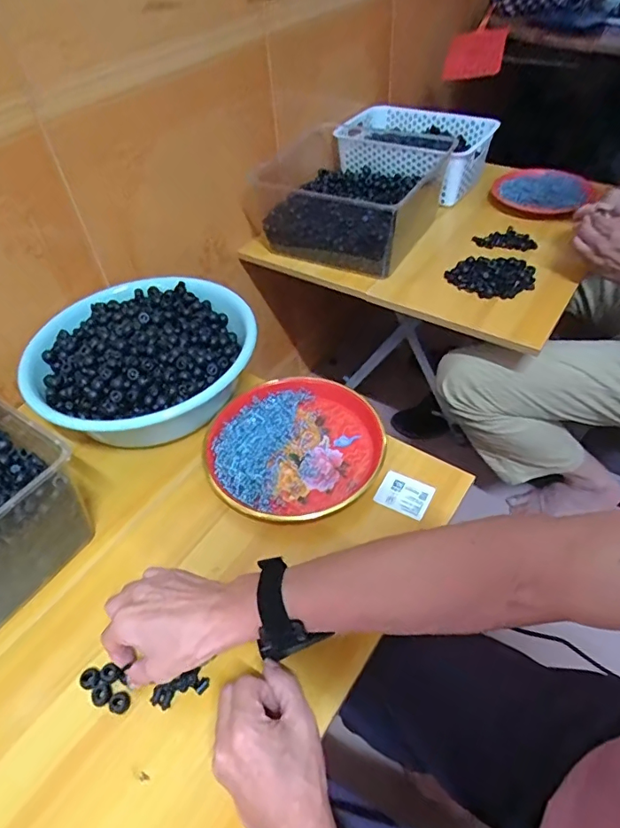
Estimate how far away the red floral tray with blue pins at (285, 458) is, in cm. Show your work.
Endpoints: (204, 449), (385, 449)
Physical size ≈ 22.8 cm
Apparent size = 385 - 204 = 181 px
Focal length ≈ 510 px
Depth = focal length × physical size / apparent size = 510 × 22.8 / 181 = 64.2 cm
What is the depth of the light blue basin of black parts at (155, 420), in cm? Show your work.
Endpoints: (18, 363), (249, 362)
Physical size ≈ 31.7 cm
Apparent size = √((249 - 18)² + (363 - 362)²) = 231 px
Depth = focal length × physical size / apparent size = 510 × 31.7 / 231 = 70.0 cm
